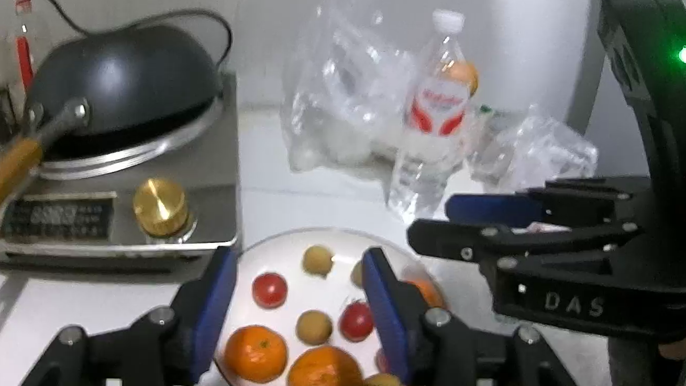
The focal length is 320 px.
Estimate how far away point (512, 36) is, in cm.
59.7
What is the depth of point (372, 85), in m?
0.34
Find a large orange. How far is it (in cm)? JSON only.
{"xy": [325, 378], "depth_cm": 15.2}
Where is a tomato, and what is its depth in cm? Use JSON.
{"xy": [267, 286], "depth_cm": 23.3}
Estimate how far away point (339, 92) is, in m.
0.37
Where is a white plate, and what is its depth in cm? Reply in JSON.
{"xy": [279, 253], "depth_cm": 26.8}
